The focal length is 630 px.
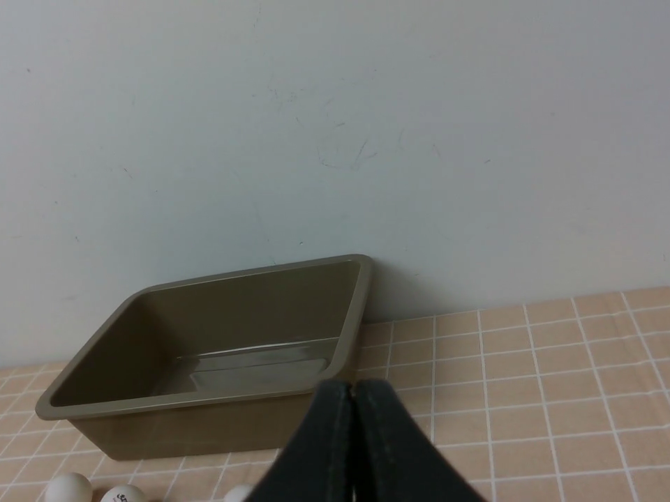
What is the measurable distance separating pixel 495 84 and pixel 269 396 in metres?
0.343

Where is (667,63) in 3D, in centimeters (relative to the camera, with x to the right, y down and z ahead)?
(28.3, -16.0, 54.6)

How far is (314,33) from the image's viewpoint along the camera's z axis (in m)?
0.590

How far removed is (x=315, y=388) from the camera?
498 millimetres

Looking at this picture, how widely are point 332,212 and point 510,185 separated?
0.604 ft

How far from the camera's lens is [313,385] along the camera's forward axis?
499 mm

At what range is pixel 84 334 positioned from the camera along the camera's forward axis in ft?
2.723

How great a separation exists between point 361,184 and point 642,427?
0.337 m

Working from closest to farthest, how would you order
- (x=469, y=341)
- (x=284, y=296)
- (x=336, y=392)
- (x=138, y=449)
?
(x=336, y=392) → (x=138, y=449) → (x=469, y=341) → (x=284, y=296)

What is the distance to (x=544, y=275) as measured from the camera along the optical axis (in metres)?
0.666

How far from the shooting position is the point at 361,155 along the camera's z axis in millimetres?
640

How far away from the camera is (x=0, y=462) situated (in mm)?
678

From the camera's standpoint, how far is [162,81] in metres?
0.640

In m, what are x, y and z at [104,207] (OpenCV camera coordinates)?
(-0.265, -0.050, 0.729)

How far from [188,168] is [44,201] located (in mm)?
193

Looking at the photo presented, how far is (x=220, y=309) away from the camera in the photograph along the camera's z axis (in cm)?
73.8

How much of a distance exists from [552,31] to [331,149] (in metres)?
0.228

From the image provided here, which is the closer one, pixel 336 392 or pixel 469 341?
pixel 336 392

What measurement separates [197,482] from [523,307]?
0.373 meters

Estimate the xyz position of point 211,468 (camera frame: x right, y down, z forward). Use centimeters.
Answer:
(-11.4, 20.1, 57.9)

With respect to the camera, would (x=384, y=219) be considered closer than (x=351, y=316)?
No

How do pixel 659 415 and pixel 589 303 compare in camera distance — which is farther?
pixel 589 303

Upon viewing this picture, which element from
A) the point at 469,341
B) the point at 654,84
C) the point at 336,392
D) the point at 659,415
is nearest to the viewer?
the point at 336,392
